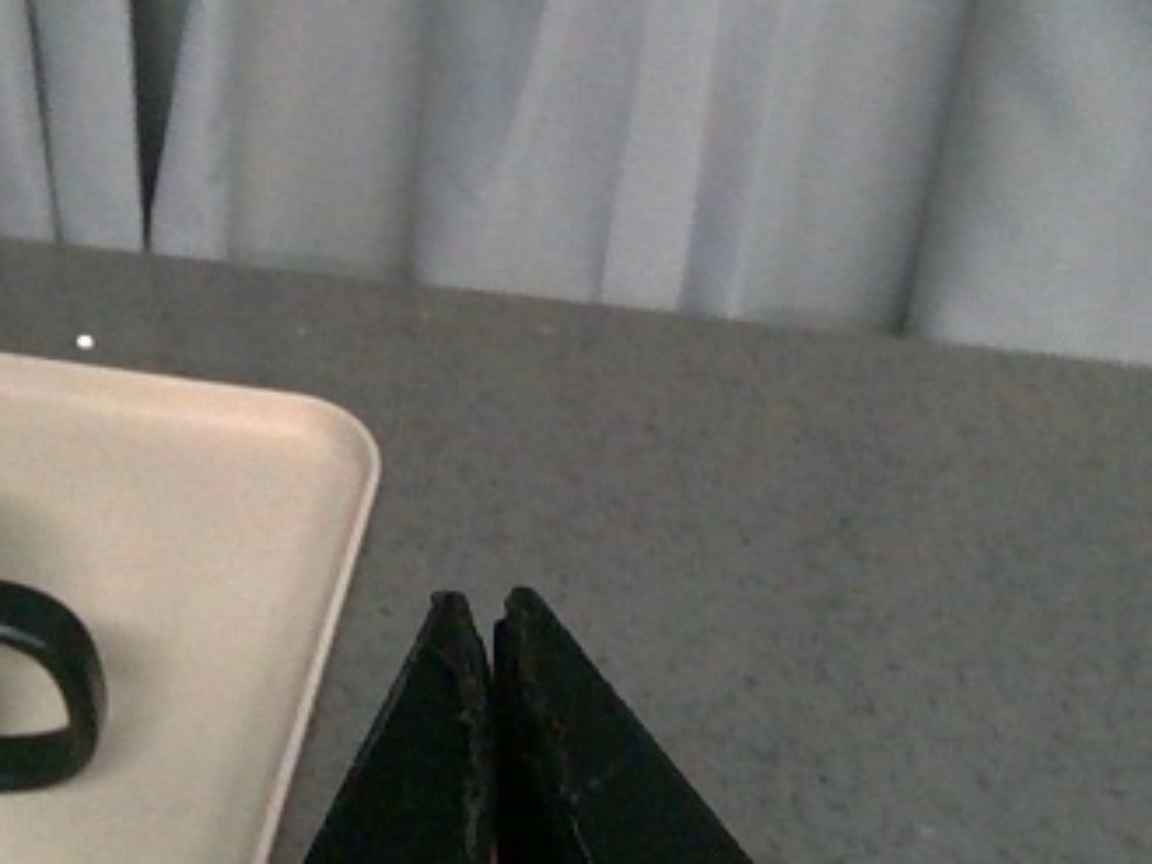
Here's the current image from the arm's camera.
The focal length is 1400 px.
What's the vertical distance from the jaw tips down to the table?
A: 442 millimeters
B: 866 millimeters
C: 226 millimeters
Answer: C: 226 millimeters
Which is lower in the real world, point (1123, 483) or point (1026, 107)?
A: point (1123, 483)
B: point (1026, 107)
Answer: A: point (1123, 483)
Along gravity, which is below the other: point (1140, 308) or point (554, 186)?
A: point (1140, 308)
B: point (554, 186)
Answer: A: point (1140, 308)
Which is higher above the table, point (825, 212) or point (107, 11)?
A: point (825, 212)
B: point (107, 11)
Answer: B: point (107, 11)
